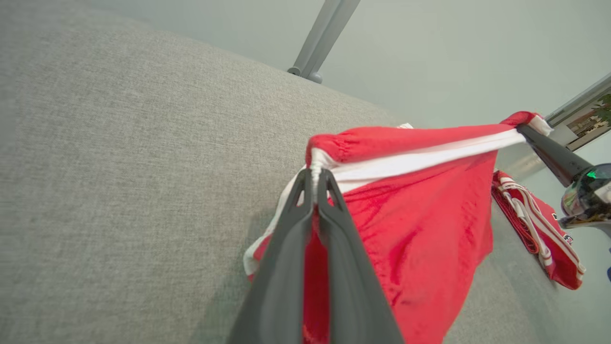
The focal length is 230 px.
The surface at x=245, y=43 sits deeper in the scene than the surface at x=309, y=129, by 30.2 cm.
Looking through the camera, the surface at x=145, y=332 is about 9.6 cm away.
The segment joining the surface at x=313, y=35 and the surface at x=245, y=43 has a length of 16.1 cm.
